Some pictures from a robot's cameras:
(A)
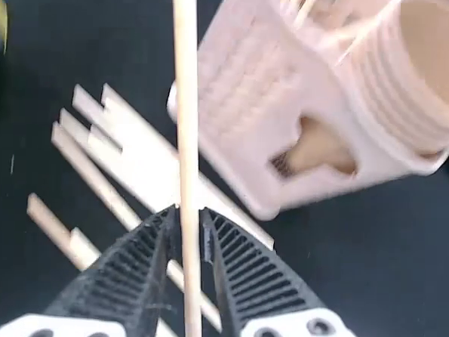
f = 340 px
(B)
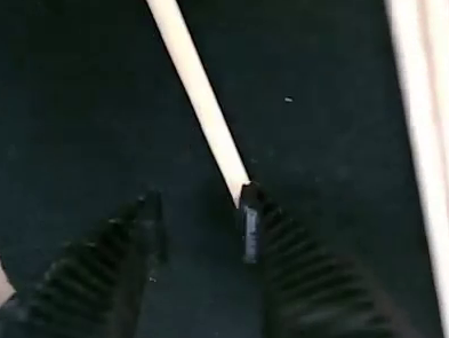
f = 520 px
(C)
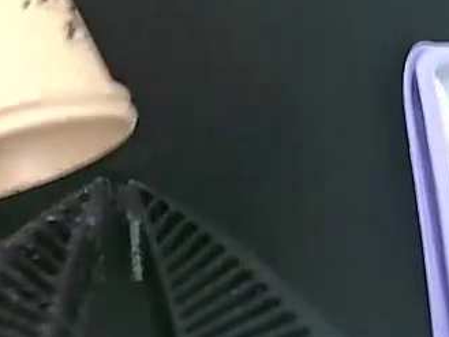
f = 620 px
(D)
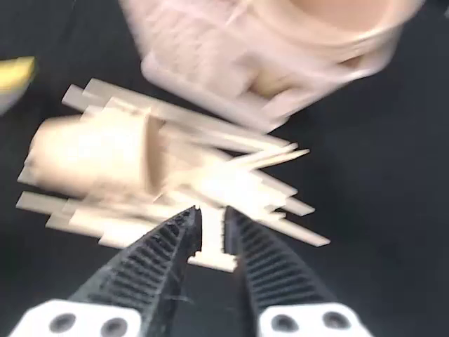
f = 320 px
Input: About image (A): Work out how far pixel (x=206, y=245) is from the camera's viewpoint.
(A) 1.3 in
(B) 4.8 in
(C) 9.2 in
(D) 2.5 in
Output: B
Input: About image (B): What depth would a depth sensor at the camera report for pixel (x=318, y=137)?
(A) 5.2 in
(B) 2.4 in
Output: A
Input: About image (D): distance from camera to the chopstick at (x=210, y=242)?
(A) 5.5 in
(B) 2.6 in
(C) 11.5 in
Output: C
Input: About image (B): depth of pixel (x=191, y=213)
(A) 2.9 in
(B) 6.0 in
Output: B
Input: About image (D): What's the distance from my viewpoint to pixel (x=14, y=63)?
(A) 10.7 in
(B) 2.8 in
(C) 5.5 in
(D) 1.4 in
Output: A
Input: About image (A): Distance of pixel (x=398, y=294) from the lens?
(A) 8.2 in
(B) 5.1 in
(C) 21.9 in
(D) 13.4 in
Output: D
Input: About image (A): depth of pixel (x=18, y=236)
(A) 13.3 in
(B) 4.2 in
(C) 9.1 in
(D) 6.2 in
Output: C
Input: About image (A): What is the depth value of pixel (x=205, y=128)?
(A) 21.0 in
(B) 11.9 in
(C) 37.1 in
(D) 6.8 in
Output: B
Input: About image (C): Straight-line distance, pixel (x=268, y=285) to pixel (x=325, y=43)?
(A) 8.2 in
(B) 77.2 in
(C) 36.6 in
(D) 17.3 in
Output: A
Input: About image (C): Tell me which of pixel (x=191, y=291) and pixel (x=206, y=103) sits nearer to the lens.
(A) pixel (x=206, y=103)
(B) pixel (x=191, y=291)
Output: B
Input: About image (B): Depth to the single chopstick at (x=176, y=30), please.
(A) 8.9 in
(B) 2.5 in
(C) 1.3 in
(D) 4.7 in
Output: D
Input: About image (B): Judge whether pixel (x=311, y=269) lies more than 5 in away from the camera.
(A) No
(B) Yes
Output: A
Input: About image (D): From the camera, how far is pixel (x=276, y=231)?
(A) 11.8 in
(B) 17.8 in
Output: A
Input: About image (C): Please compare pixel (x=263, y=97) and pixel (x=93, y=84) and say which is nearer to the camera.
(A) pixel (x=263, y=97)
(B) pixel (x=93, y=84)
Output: B
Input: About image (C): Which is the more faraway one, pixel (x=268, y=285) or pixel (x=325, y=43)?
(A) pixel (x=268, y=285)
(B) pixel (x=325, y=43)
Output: B
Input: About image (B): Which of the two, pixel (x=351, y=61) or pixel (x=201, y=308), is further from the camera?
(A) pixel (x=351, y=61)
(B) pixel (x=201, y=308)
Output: B
